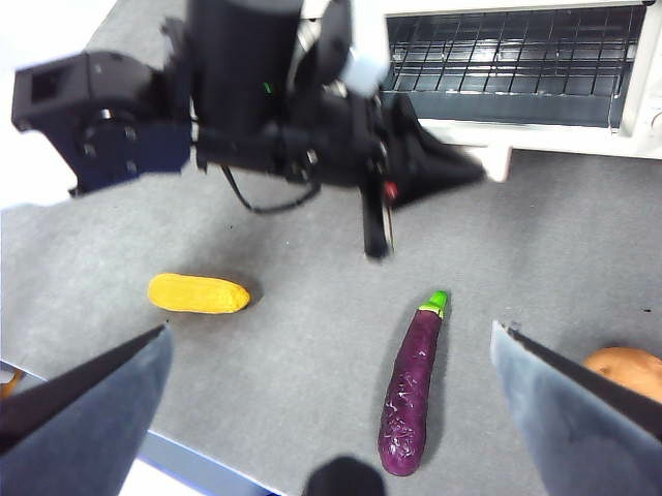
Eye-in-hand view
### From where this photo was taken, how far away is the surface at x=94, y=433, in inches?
3.6 inches.

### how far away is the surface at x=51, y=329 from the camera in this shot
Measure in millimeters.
631 millimeters.

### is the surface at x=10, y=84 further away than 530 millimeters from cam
No.

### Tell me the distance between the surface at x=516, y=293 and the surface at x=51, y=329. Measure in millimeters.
591 millimeters.

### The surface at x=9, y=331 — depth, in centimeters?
65.5 centimeters.

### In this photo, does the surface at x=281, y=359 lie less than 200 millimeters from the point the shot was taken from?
No.

